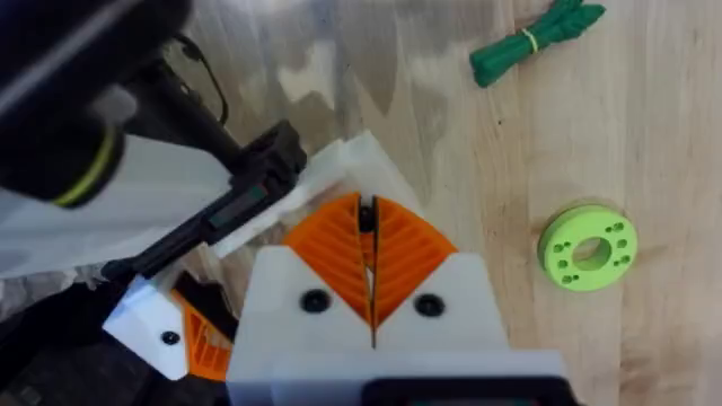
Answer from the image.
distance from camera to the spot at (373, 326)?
13.7 cm
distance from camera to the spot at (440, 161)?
37.7 cm
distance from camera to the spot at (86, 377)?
164.9 cm
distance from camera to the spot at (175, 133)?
17.5 cm
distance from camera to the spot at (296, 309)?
13.4 cm
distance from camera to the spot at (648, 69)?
35.0 cm
